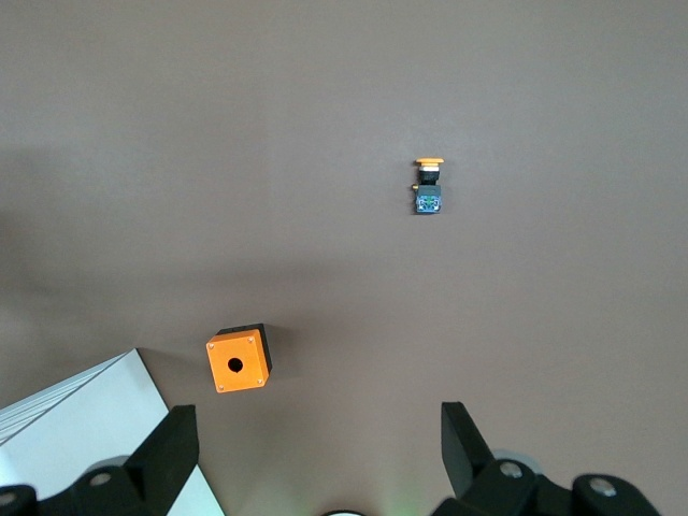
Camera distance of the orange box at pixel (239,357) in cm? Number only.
59.4
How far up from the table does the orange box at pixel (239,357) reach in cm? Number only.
6.2
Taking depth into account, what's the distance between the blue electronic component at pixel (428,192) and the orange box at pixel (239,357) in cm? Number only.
35.7
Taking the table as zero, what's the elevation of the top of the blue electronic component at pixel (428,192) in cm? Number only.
2.8
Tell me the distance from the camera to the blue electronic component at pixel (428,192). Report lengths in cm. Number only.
58.8
